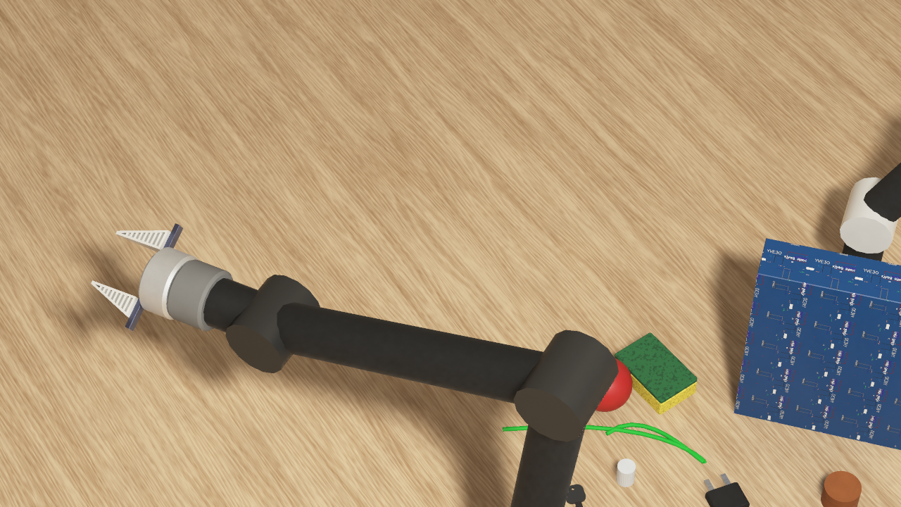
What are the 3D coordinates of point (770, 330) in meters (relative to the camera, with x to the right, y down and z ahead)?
(0.374, 0.090, 2.131)

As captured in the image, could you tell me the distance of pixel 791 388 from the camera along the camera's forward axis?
2200 millimetres

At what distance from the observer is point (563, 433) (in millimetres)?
1679

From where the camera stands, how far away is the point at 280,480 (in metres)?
2.22

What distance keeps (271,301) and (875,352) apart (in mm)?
714

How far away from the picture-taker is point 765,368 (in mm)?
2187

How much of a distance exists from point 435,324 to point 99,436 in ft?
1.48

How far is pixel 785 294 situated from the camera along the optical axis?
2.08m

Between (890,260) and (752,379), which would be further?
(890,260)

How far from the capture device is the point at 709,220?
8.133 ft

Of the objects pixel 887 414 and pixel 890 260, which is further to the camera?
pixel 890 260

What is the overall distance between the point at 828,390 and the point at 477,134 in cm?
66.9

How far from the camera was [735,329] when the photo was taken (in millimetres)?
2357

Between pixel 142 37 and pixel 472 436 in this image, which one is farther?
pixel 142 37

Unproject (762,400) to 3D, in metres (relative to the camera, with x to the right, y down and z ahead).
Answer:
(0.382, 0.180, 2.234)

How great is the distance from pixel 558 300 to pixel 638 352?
15.0cm

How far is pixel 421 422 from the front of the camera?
227.2 cm

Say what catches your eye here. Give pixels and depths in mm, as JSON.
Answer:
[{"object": "plug", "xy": [726, 494], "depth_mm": 2177}, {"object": "key", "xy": [576, 495], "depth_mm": 2194}]
